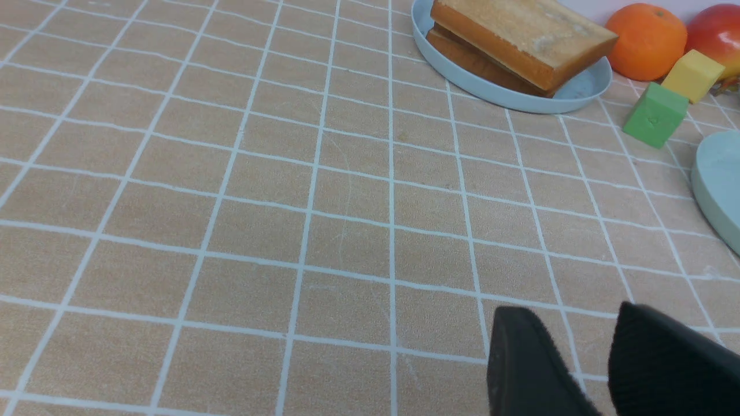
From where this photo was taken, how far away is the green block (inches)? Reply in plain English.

Looks like 17.0 inches.

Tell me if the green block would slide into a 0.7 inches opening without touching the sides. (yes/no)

no

